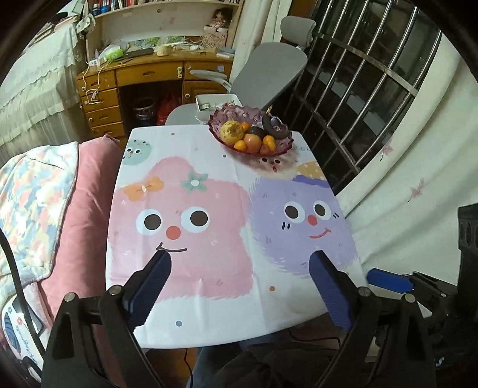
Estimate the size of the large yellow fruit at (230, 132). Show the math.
Physical size ~ 7.2 cm
Edge pixels: (222, 141), (240, 123)
Size in pixels = sqrt((240 - 222)**2 + (141 - 123)**2) = 25 px
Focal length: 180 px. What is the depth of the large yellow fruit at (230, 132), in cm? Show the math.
Depth = focal length * physical size / size in pixels = 180 * 7.2 / 25 = 51.8 cm
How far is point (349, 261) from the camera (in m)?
0.442
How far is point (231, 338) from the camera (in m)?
0.300
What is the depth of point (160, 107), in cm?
139.9
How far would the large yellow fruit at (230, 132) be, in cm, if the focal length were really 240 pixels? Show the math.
Depth = focal length * physical size / size in pixels = 240 * 7.2 / 25 = 69.1 cm
